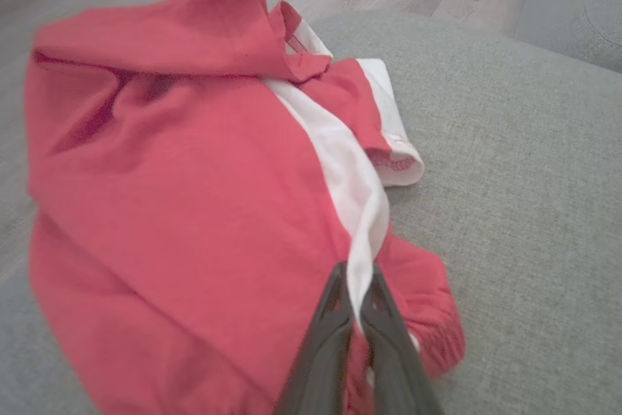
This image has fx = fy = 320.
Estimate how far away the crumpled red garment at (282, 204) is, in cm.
12.2
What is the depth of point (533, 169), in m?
0.149
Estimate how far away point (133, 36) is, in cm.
13.9
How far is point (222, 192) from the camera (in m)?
0.117
